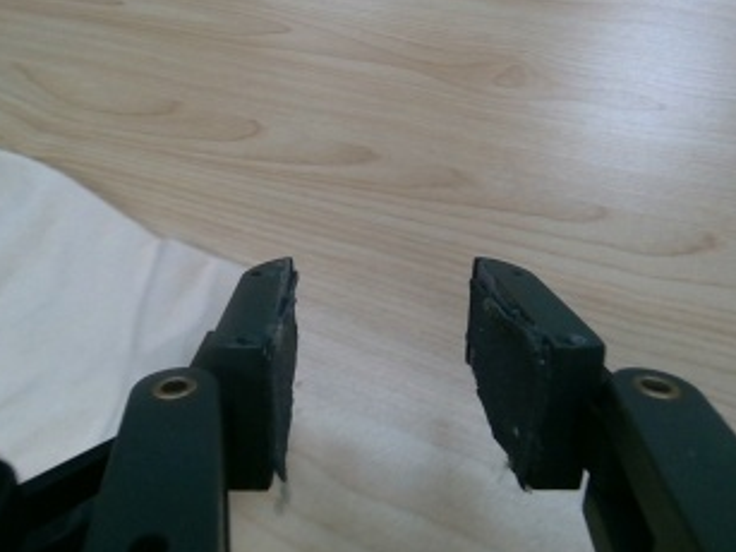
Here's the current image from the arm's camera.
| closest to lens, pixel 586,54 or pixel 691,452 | Pixel 691,452 |
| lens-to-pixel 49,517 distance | 2.4 inches |
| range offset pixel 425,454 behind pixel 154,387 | 2.8 inches |
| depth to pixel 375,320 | 6.5 inches |
